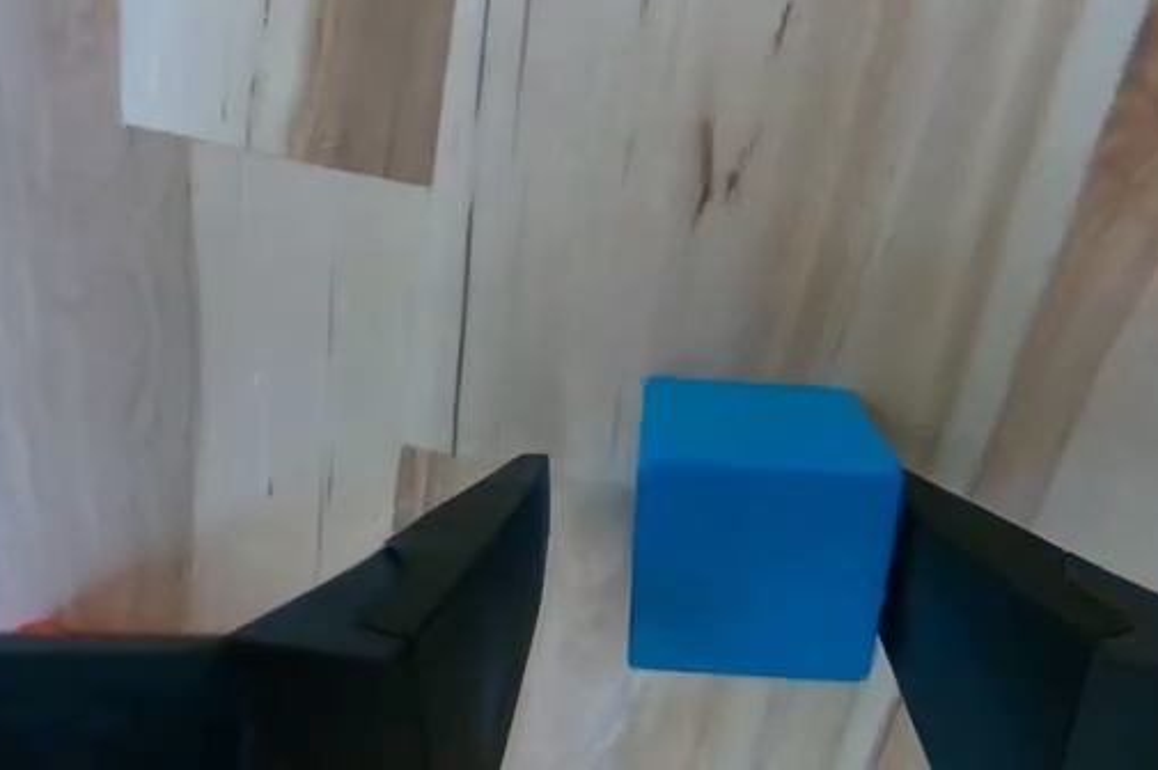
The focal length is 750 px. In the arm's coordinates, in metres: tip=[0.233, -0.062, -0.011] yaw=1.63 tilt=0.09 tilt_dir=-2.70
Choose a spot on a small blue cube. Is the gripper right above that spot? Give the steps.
Small blue cube: pixel (760, 532)
Spot straight below the gripper: (713, 494)
Offset right in the image ≈ 0.004 m
Offset up in the image ≈ 0.005 m, ignoring height (the point only appears below the landing spot because of the viewpoint)
Image right, in the arm's axes = (cos(yaw), sin(yaw)) = (cos(1.63), sin(1.63)) = (-0.059, 0.998)
Image up, in the arm's axes = (-sin(yaw), cos(yaw)) = (-0.998, -0.059)
Move = offset right × image right + offset up × image up = 0.004 × (-0.059, 0.998) + 0.005 × (-0.998, -0.059) = (-0.005, 0.004) m
New position = tip + move = (0.233, -0.062) + (-0.005, 0.004) = (0.228, -0.058) m
Length of the move = √((-0.005)² + 0.004²) = 0.006 m
Lined up (within 0.02 m)? 0.006 < 0.02, so yes
